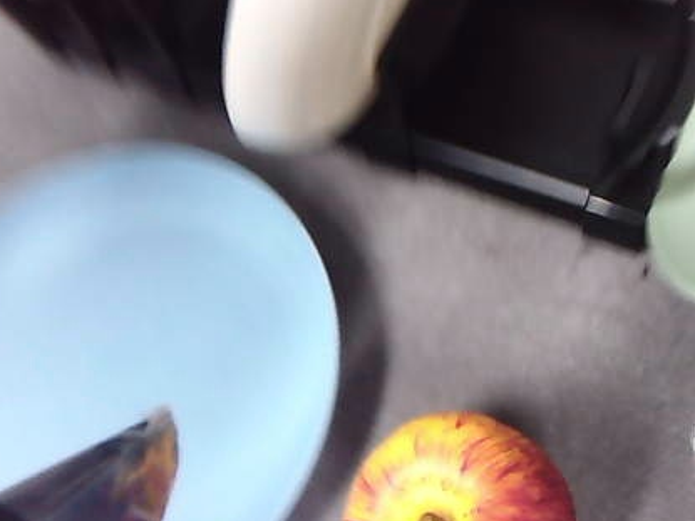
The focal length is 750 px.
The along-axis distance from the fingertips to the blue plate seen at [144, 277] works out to 0.193 m.
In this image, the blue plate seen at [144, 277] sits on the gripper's left.
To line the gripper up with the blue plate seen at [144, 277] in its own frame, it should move 0.128 m to the left and 0.042 m down.
